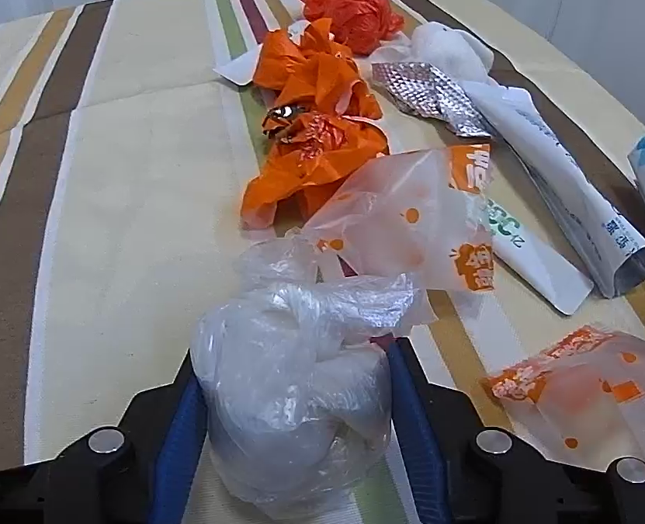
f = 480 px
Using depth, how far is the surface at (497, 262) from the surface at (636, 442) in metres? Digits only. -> 0.096
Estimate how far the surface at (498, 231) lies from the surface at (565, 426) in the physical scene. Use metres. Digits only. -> 0.086
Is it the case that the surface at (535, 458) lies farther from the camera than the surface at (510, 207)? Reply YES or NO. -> NO
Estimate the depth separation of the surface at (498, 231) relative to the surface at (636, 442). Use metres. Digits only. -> 0.085
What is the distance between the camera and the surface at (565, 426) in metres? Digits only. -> 0.112
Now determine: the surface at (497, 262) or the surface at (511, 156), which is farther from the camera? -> surface at (511, 156)
